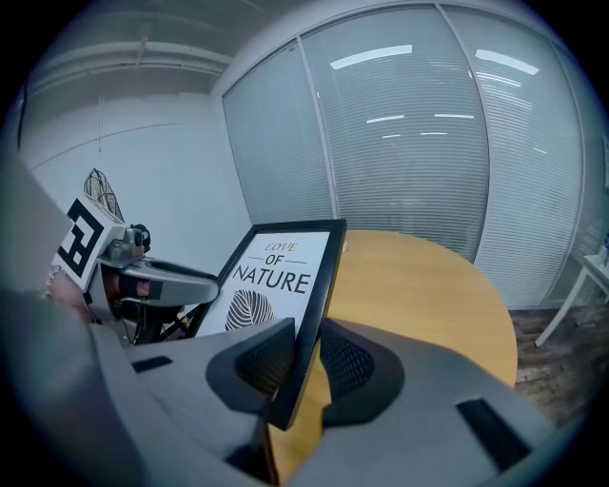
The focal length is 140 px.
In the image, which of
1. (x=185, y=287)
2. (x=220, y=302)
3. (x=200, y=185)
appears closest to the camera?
(x=185, y=287)

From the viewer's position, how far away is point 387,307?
0.313 meters

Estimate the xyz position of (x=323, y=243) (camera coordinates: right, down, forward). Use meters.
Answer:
(0.018, -0.002, 0.152)

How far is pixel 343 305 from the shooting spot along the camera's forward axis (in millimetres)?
351

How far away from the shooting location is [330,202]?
1130mm

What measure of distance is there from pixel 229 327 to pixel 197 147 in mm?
1925

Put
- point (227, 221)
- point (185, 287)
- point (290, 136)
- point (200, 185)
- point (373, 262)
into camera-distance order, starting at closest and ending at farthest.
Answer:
point (185, 287)
point (373, 262)
point (290, 136)
point (200, 185)
point (227, 221)

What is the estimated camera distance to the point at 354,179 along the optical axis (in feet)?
3.159

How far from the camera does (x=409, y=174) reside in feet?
2.480

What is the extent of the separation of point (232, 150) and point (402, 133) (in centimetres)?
166.8

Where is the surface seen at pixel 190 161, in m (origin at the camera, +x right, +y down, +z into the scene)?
(-1.228, -0.894, 1.167)

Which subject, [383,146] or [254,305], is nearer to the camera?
[254,305]

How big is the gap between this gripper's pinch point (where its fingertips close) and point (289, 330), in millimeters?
15

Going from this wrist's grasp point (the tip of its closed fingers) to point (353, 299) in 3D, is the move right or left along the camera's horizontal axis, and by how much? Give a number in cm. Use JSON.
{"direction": "right", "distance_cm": 13.6}

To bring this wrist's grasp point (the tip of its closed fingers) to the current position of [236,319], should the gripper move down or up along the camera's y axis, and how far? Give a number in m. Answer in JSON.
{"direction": "down", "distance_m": 0.024}

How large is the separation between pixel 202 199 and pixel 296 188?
104.4cm

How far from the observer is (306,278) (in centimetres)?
13.5

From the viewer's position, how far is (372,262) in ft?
1.655

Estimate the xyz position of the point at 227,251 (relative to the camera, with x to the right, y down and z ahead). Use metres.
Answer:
(-0.935, 0.082, 1.605)

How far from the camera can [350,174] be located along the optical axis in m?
0.961

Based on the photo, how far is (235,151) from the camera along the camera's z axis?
4.509 ft

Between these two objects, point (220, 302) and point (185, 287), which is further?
point (220, 302)

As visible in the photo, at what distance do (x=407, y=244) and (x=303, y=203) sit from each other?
92.2cm

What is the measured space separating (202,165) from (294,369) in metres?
1.902

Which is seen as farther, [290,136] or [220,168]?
[220,168]

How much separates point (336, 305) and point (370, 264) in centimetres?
22.7

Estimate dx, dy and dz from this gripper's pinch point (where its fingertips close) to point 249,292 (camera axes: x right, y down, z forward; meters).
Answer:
(-0.053, -0.002, 0.037)
